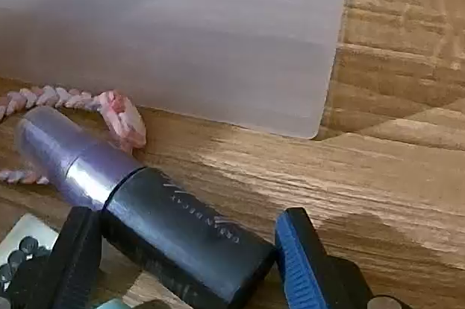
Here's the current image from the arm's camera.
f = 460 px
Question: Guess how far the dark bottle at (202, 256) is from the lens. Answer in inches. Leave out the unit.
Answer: 4.2

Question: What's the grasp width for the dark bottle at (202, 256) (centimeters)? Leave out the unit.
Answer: 2.4

